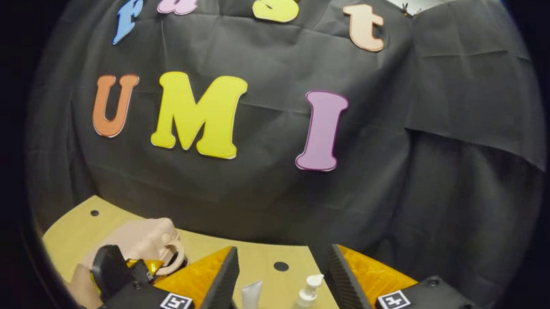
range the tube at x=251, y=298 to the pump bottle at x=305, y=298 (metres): 0.122
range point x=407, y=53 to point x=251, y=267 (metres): 1.212
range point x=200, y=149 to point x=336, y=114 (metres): 0.501
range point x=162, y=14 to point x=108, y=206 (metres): 1.009
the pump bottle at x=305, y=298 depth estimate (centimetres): 40.0
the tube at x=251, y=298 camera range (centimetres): 38.1
